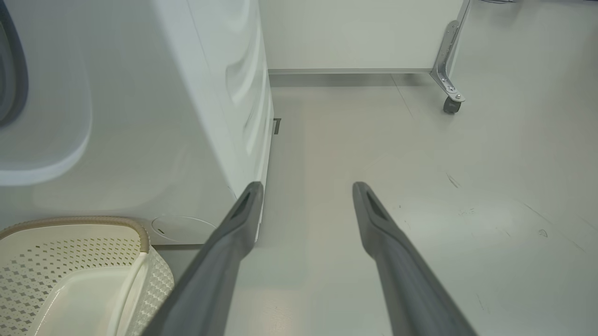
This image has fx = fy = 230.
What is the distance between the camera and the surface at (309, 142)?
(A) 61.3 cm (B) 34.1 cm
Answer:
A
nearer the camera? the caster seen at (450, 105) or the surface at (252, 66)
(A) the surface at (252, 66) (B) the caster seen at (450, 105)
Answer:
A
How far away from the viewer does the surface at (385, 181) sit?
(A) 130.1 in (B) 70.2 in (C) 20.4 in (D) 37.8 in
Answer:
C
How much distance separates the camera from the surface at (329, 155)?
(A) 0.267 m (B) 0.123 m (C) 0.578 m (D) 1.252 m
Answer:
C
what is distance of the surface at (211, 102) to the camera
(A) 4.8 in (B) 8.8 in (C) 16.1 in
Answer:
B
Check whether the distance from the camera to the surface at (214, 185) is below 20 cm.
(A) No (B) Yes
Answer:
A
